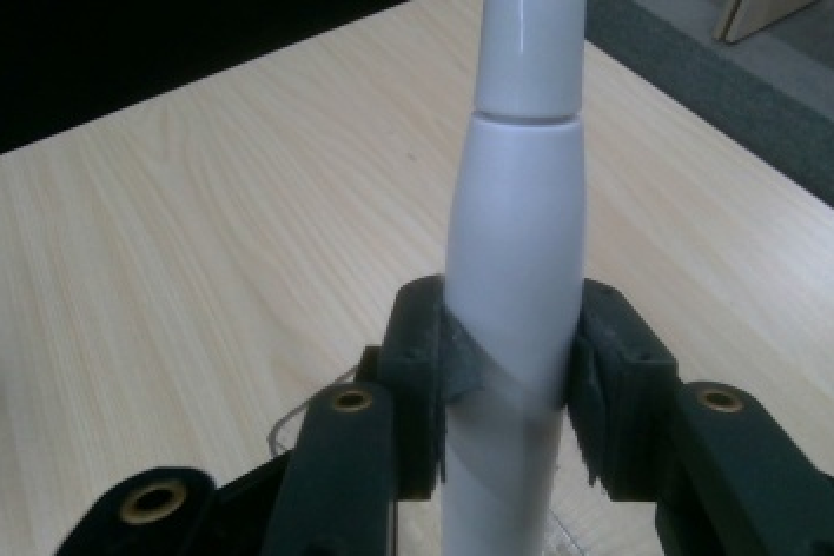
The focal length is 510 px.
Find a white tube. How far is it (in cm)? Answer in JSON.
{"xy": [517, 215], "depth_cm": 7.8}
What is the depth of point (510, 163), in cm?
7.6
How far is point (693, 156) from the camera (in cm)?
36.9
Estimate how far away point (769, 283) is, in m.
0.310
